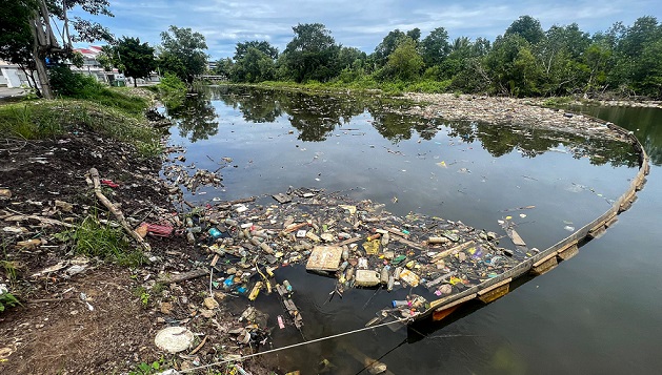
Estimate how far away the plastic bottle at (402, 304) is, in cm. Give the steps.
Edge pixels: (391, 303), (411, 303)
Physical size ≈ 28.8 cm
Size in pixels = 411 - 391 = 20 px
Focal length ≈ 290 px
Depth = focal length * physical size / size in pixels = 290 * 28.8 / 20 = 417.6 cm
